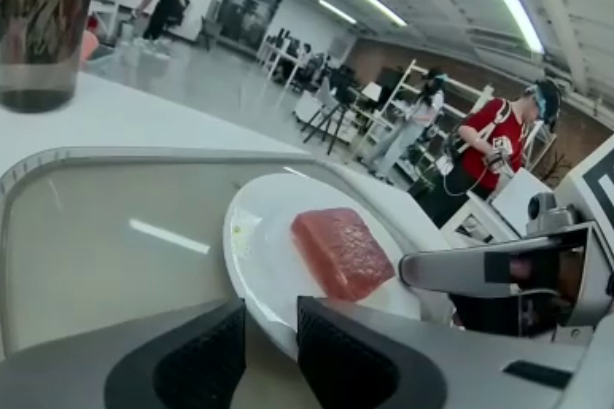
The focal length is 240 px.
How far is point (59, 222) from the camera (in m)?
0.101
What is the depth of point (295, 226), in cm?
15.4
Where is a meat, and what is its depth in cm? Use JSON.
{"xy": [334, 241], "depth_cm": 14.9}
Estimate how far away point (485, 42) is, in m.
2.846
